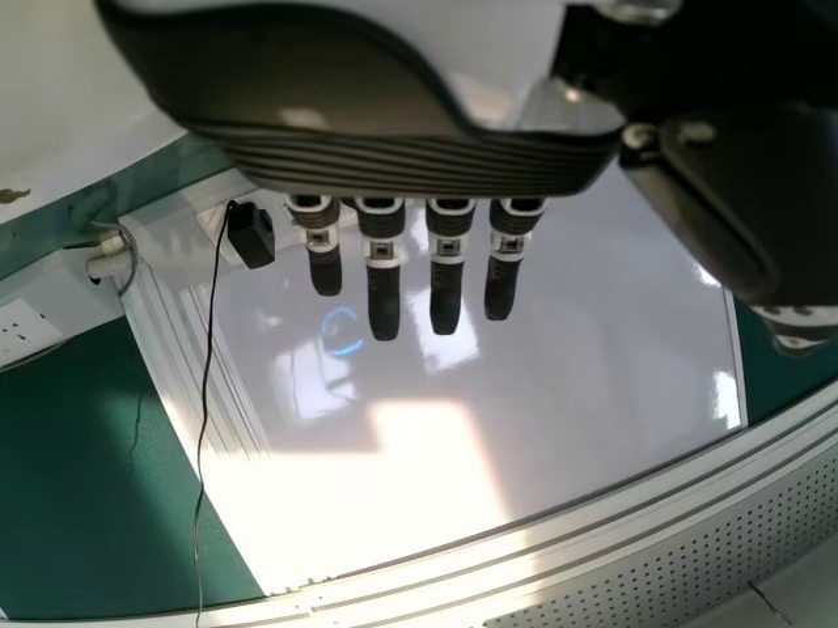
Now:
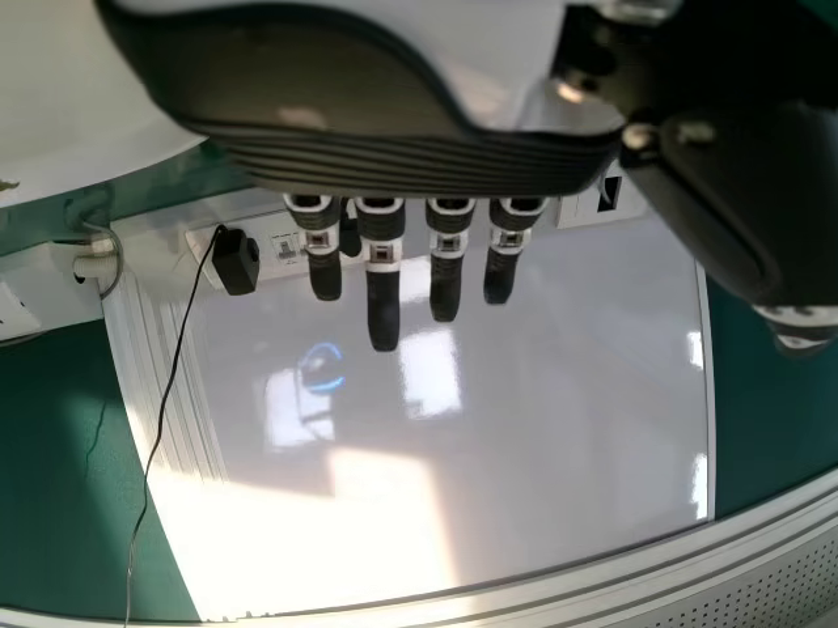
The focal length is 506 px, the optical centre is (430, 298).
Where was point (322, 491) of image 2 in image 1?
[364, 448]
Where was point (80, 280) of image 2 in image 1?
[96, 281]
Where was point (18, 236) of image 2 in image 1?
[28, 249]
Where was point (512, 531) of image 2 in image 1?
[555, 461]
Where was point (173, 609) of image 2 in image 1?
[238, 588]
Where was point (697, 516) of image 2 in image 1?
[728, 426]
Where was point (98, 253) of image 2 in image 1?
[109, 252]
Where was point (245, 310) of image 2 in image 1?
[265, 282]
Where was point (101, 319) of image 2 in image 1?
[122, 317]
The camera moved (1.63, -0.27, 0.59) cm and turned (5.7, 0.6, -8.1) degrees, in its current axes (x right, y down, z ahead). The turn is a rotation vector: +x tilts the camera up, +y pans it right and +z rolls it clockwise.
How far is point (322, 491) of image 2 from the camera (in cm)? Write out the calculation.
Match in image 1: (364, 448)
Lens distortion: too large to triangulate
Depth by eye ~ 57.2 cm
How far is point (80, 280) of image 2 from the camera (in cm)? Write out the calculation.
Match in image 1: (96, 281)
Lens distortion: too large to triangulate
Depth by eye ~ 50.1 cm
